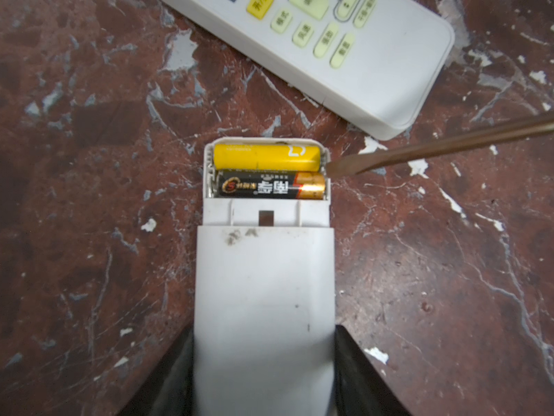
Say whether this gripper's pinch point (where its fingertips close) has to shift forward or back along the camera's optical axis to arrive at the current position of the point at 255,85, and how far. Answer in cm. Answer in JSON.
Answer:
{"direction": "forward", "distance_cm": 1.8}

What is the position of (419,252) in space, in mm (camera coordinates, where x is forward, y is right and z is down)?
(111, 66, 19)

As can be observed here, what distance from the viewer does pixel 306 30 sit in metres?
0.097

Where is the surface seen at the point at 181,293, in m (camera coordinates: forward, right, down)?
(0.099, -0.041, 0.035)

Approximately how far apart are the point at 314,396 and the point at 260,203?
66 millimetres

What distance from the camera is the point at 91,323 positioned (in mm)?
94

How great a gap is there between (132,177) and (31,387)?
3.48 inches

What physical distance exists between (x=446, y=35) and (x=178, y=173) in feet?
0.427

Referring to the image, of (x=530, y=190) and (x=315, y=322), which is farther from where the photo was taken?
(x=530, y=190)

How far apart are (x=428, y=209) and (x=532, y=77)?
9.0 centimetres

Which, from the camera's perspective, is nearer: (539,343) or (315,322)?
(315,322)

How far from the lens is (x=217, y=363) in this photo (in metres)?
0.080

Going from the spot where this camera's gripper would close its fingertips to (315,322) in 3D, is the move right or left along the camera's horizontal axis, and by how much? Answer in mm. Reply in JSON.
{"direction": "right", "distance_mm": 19}

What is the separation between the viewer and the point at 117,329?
0.312 ft

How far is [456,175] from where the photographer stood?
0.117 metres

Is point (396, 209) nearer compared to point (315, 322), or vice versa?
point (315, 322)

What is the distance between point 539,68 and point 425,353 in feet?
0.485

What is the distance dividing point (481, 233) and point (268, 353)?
11.1 centimetres

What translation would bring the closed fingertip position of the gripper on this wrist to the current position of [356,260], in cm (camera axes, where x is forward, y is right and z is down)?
(1.3, 4.1, -2.8)

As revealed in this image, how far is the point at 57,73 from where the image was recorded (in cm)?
10.3

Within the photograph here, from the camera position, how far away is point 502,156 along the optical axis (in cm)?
12.0

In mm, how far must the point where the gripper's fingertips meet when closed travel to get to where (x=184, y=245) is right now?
51

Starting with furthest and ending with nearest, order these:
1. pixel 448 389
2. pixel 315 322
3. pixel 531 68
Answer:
pixel 531 68, pixel 448 389, pixel 315 322

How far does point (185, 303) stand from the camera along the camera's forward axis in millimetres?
99

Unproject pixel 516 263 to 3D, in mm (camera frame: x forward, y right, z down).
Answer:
(115, 113, 25)

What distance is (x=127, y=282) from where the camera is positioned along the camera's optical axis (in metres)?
0.097

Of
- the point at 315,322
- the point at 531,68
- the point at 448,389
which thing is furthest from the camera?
the point at 531,68
